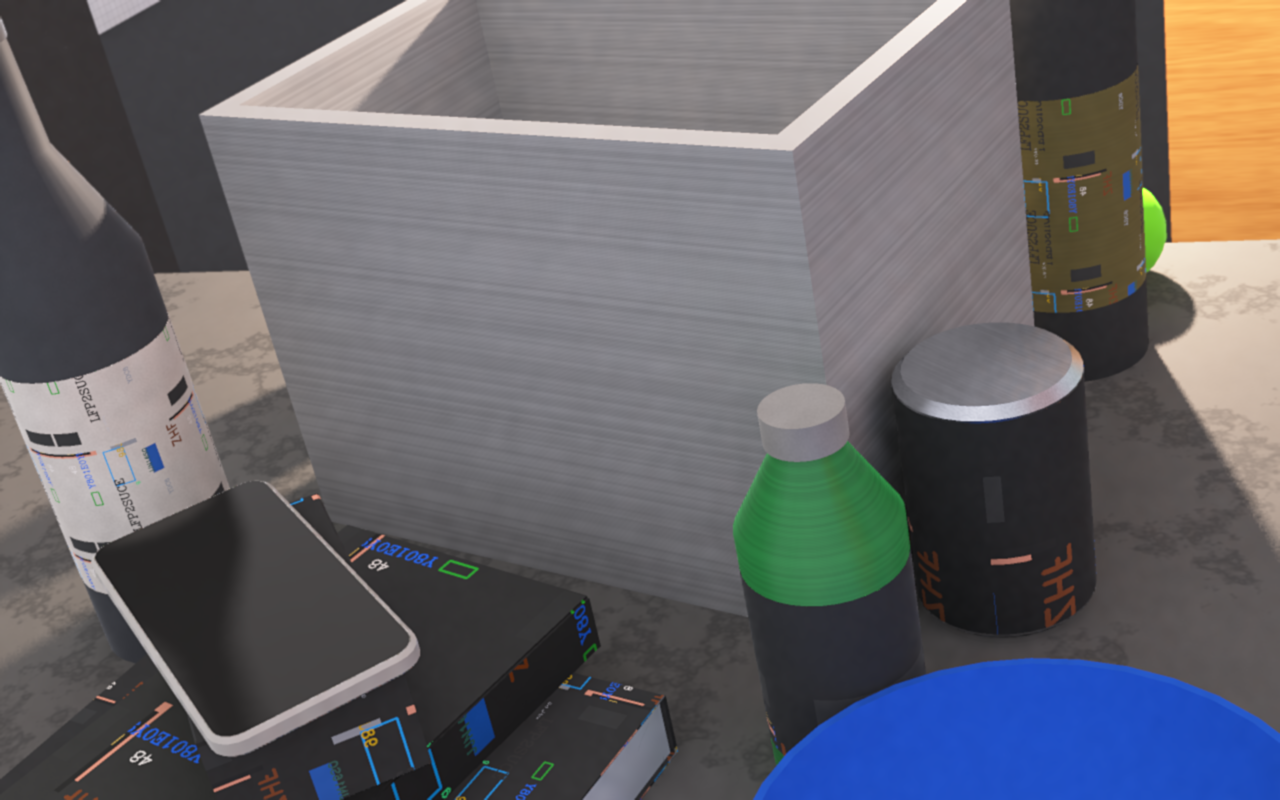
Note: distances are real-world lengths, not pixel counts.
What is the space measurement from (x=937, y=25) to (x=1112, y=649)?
0.258m

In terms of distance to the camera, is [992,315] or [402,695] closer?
[402,695]

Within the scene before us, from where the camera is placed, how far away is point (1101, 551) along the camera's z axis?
738mm

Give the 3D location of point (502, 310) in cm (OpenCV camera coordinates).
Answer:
(-5.8, -3.8, 72.7)

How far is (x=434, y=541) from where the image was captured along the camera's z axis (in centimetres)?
83.5

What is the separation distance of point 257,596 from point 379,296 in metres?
0.184

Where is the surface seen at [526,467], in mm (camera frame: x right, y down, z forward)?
(-51, 30, 770)

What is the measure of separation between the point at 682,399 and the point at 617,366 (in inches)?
1.24

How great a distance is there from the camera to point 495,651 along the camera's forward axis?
2.172ft

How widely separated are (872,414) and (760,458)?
4.8 cm

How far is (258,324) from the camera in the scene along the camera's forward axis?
110.0 centimetres

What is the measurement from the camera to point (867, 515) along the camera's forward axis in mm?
586

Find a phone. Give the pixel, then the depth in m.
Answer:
(252, 616), 0.614 m

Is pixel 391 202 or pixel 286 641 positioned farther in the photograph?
pixel 391 202

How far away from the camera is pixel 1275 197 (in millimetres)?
1852

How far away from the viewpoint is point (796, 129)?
0.623 metres

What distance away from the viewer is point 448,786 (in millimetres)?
632

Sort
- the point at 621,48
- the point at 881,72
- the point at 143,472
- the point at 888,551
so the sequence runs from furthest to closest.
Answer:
the point at 621,48
the point at 143,472
the point at 881,72
the point at 888,551
